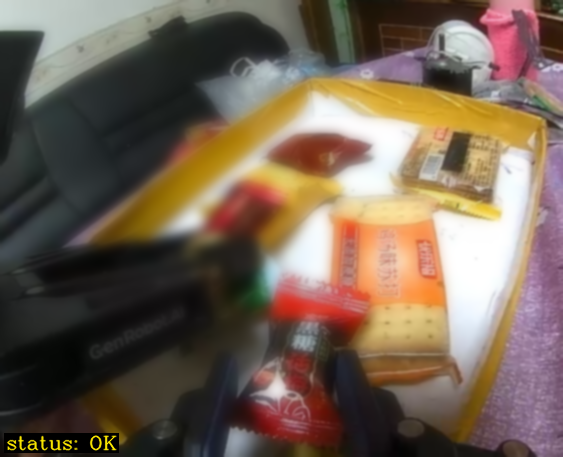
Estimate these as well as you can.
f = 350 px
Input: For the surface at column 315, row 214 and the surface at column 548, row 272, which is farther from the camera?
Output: surface at column 315, row 214
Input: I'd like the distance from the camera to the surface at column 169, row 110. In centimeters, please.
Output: 107.9
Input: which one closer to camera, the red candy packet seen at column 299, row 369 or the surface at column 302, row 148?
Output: red candy packet seen at column 299, row 369
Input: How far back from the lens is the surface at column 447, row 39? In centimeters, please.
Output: 38.2
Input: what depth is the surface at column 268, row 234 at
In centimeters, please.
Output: 19.6
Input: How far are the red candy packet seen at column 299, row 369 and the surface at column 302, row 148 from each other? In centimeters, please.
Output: 17.7
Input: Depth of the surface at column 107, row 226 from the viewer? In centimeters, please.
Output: 21.8
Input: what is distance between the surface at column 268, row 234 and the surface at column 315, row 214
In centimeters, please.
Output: 5.1
